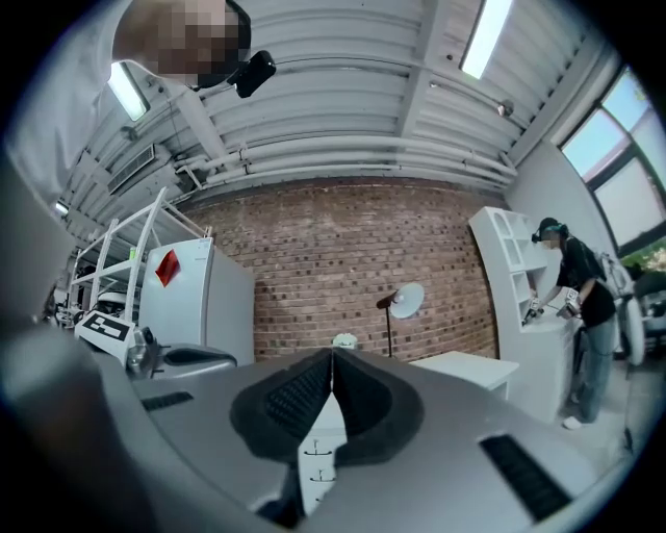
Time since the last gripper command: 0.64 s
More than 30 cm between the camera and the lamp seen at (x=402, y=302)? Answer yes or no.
yes
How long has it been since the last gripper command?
0.64 s
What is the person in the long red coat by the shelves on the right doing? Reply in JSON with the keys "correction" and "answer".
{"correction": "The person by the shelves isn't in a long red coat; they wear a dark top and greyish trousers.", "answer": "Standing at the white shelf unit with their hands near its counter"}
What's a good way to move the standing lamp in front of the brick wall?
Grip its pole, not the shade
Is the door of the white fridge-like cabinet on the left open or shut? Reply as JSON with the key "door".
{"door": "shut"}
